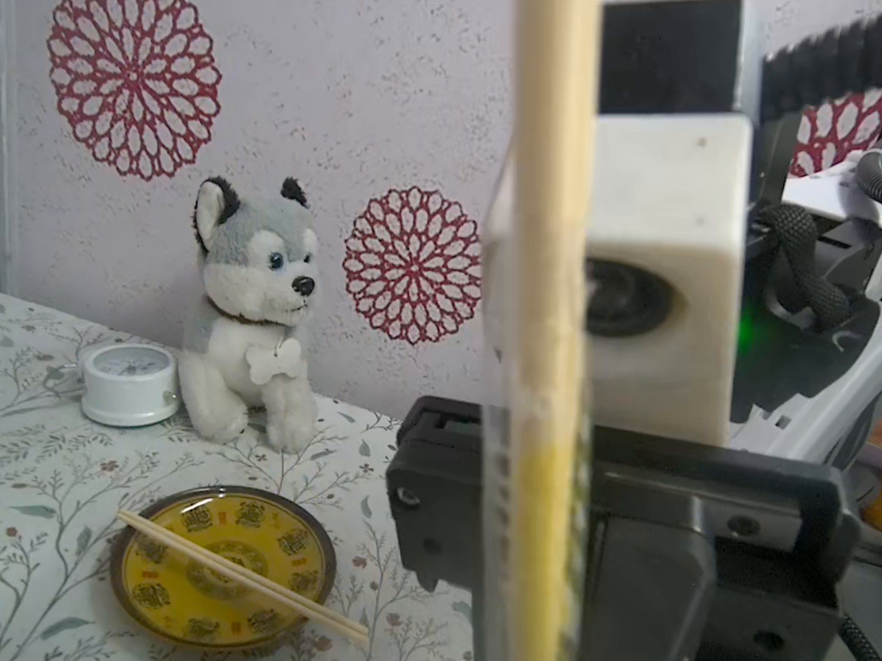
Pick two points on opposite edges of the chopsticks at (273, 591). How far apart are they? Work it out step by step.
Actual size ≈ 20.0 cm
Edges: (116, 515), (368, 638)
Apparent size = √((368 - 116)² + (638 - 515)²) = 280 px
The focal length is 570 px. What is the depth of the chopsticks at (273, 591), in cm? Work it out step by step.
Depth = focal length × actual size / apparent size = 570 × 20.0 / 280 = 40.7 cm
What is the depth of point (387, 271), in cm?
68.6
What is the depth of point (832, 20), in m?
0.533
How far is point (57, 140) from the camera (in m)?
0.714
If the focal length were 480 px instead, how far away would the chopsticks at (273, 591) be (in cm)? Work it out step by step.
Depth = focal length × actual size / apparent size = 480 × 20.0 / 280 = 34.3 cm
